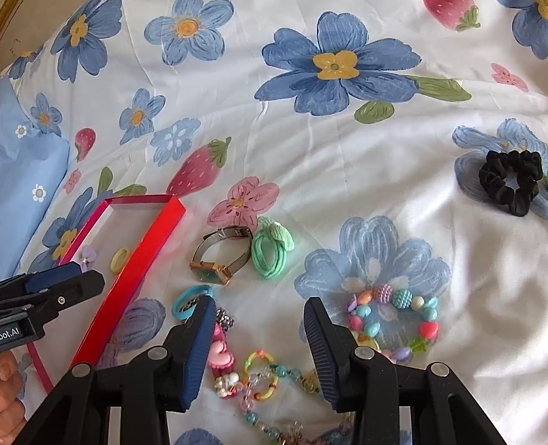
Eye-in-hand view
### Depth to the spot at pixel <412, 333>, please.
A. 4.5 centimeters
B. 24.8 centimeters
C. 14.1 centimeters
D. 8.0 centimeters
C.

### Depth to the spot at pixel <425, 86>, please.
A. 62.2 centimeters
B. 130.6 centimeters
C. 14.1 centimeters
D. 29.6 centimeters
D.

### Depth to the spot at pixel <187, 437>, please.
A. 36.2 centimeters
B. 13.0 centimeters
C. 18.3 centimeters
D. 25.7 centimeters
B.

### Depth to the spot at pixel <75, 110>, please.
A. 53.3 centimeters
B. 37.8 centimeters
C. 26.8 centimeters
A.

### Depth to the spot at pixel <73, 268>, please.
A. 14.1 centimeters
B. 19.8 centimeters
B.

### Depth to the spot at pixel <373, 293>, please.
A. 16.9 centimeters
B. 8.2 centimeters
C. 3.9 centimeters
A.

